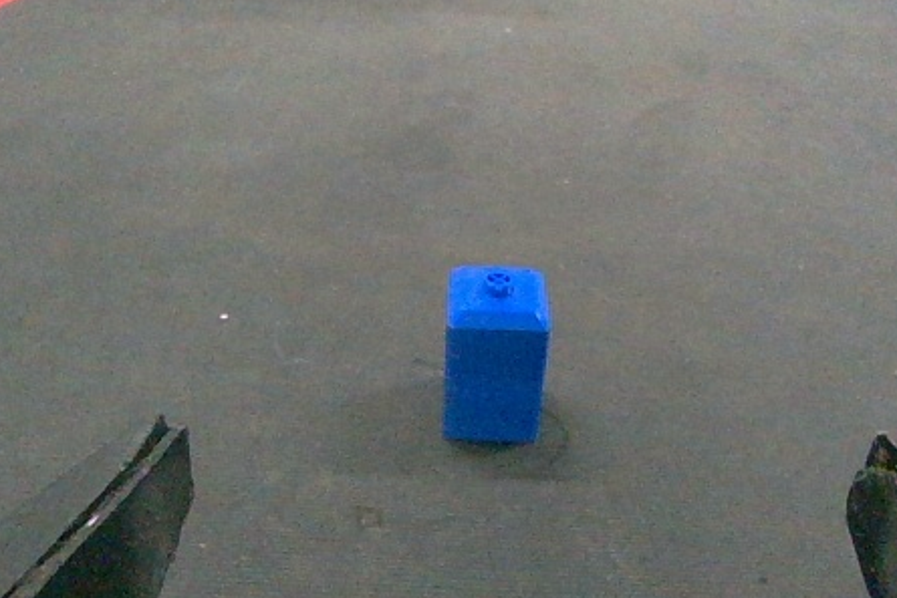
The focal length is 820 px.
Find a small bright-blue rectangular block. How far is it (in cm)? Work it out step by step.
Location: (494, 353)
Opposite edges: (493, 441), (500, 266)
Size in the image = √((500 − 493)² + (441 − 266)²) = 175 px
Real size ≈ 8.3 cm
Distance = focal length × real size / size in the image = 820 × 8.3 / 175 = 38.9 cm
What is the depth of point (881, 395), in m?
0.426
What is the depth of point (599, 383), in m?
0.424
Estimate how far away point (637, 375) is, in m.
0.430
